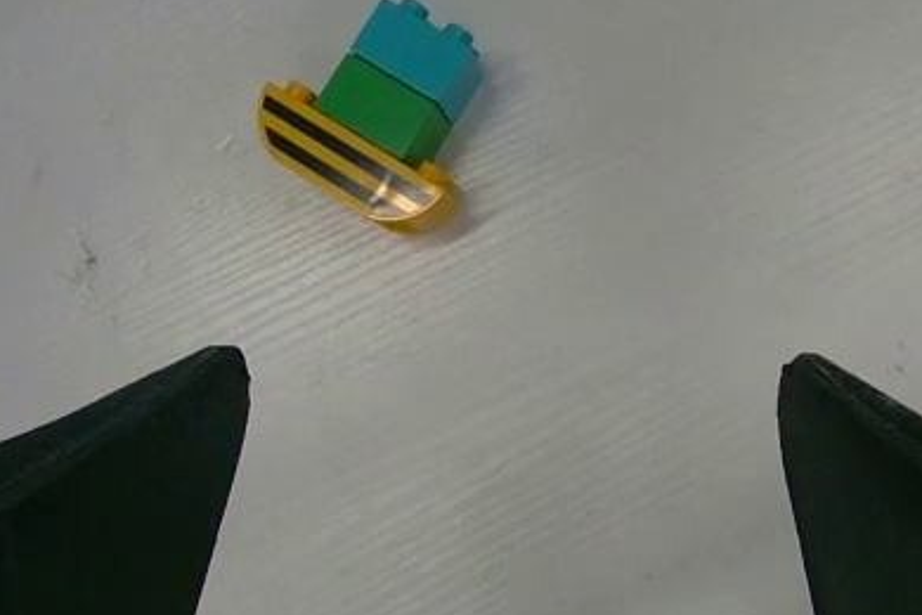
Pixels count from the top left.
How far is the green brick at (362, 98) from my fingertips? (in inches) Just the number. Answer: 5.7
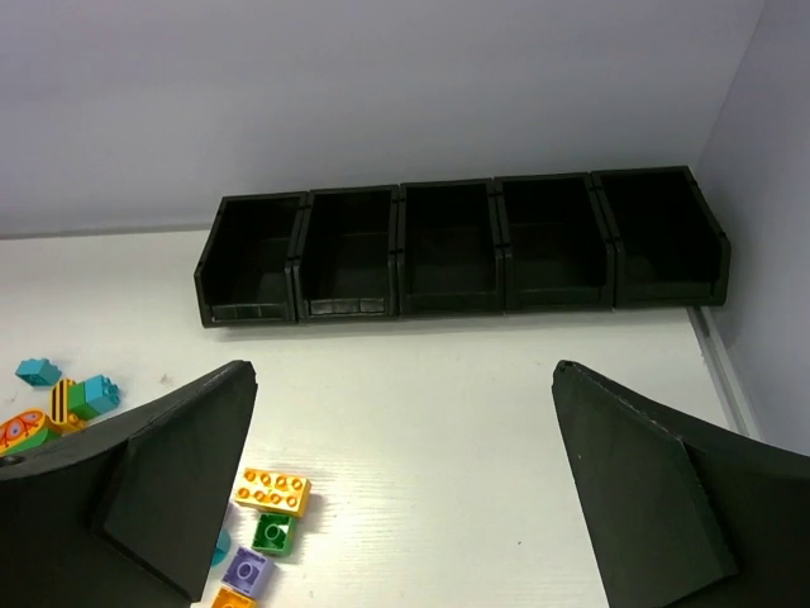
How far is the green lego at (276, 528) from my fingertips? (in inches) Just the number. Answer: 14.9
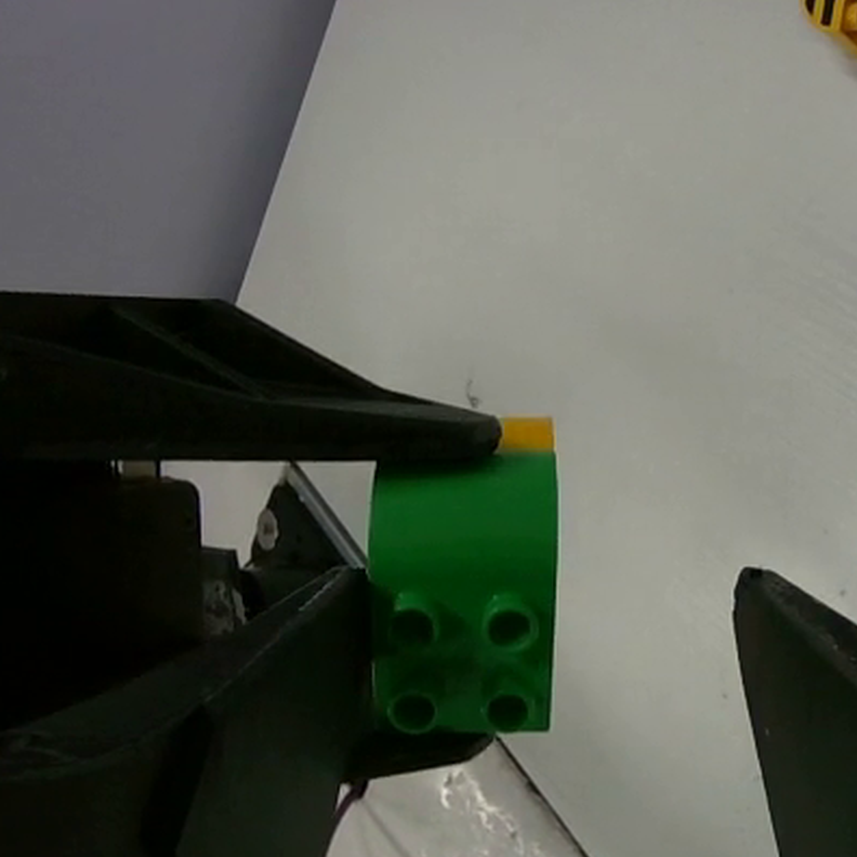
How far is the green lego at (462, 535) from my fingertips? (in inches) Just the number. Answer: 0.7
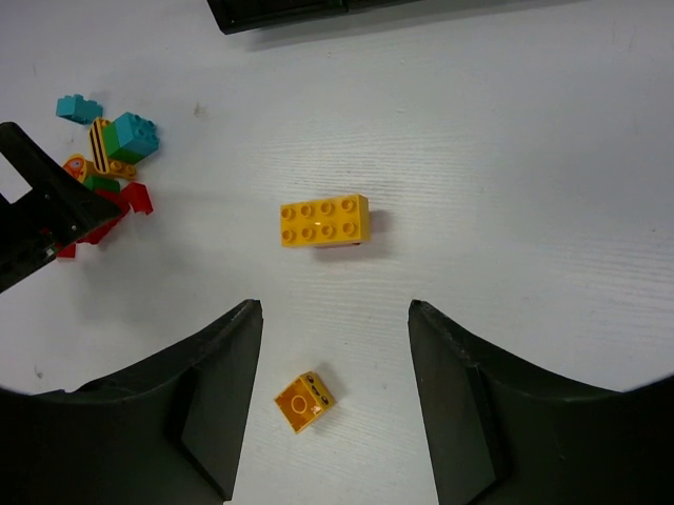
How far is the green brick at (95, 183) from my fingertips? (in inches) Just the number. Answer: 14.2
